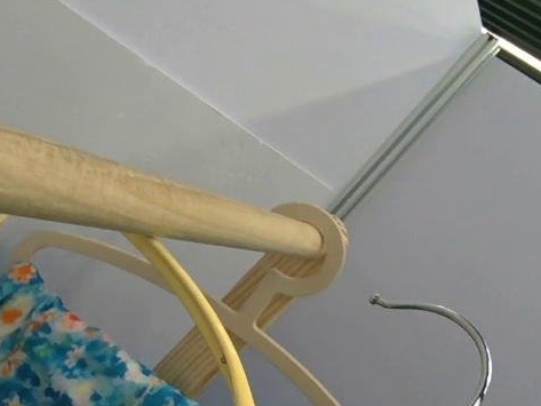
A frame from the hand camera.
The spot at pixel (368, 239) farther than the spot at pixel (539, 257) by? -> About 12.7 cm.
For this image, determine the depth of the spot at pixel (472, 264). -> About 81.2 cm.
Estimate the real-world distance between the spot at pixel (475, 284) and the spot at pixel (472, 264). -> About 3.3 cm.
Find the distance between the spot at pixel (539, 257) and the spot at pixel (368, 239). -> About 27.8 cm.
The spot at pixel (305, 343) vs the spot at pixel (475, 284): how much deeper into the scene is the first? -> About 13.8 cm.
